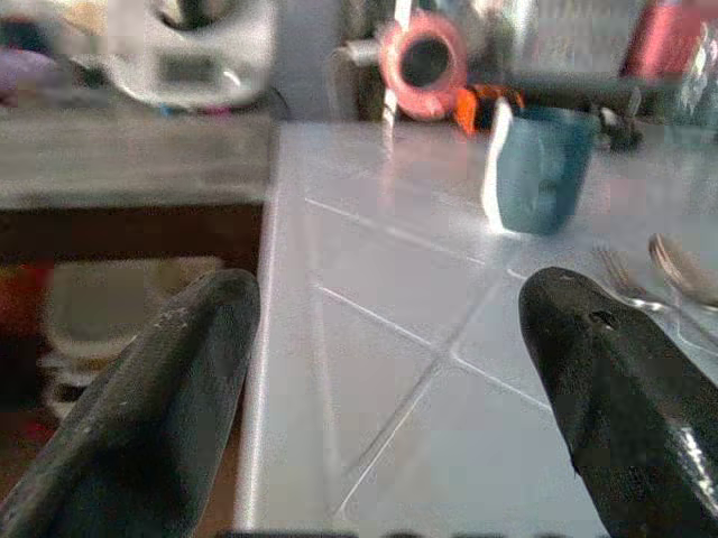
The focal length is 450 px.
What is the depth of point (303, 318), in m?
0.262
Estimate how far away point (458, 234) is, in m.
0.376
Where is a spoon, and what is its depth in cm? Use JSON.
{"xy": [697, 283], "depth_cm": 29.1}
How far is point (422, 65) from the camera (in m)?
0.714
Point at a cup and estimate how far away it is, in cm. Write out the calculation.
Location: (542, 146)
Edges: (486, 161), (584, 178)
Span in the image = √((584 − 486)² + (178 − 161)²) = 99 px
Actual span ≈ 7.3 cm
Depth = focal length × actual span / span in the image = 450 × 7.3 / 99 = 33.2 cm
